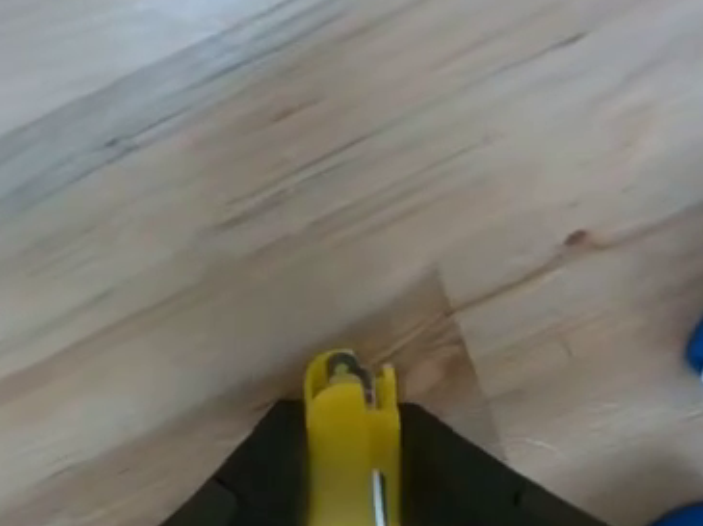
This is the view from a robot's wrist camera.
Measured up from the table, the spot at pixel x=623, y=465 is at 0.0 cm.
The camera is 9.6 cm above the table.
